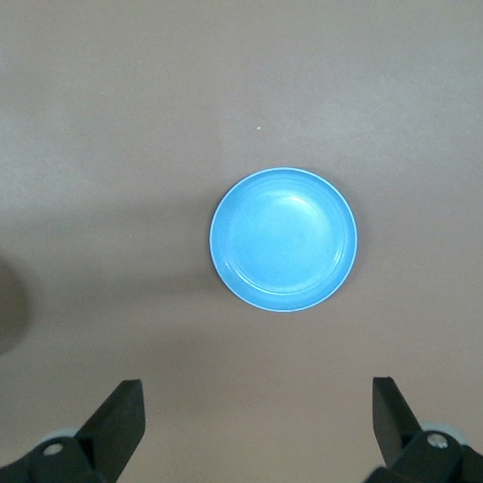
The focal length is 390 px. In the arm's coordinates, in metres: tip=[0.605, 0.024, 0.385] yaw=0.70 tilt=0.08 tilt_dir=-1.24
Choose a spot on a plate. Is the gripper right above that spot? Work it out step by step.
Plate: pixel (283, 228)
Going straight down, the gripper lands at: (281, 234)
Error right in the image ≈ 0.002 m
Error up in the image ≈ 0.007 m
Image right, in the arm's axes = (cos(yaw), sin(yaw)) = (cos(0.70), sin(0.70)) = (0.765, 0.644)
Image up, in the arm's axes = (-sin(yaw), cos(yaw)) = (-0.644, 0.765)
Move = error right × image right + error up × image up = 0.002 × (0.765, 0.644) + 0.007 × (-0.644, 0.765) = (-0.003, 0.007) m
New position = tip + move = (0.605, 0.024) + (-0.003, 0.007) = (0.602, 0.031) m
Distance to move = √((-0.003)² + 0.007²) = 0.008 m
Lined up (within 0.02 m)? 0.008 < 0.02, so yes
